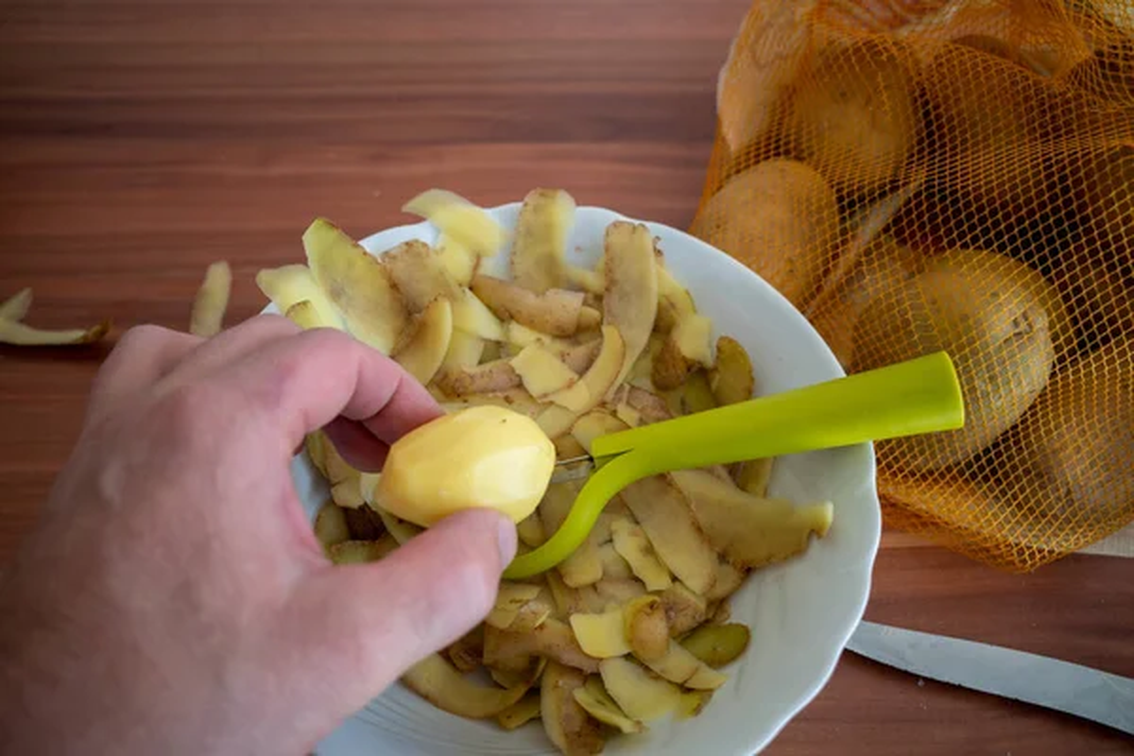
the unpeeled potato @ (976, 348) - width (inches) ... 2.7
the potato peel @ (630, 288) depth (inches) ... 18.4
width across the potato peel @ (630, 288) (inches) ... 0.7
